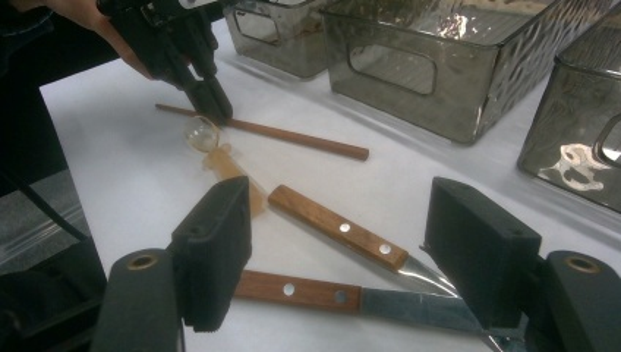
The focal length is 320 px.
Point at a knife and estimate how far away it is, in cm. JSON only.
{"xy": [415, 308], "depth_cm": 15.1}
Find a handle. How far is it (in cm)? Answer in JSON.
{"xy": [343, 231], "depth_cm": 18.7}
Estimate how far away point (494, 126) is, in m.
0.247
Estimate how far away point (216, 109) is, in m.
0.295
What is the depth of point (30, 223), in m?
1.130
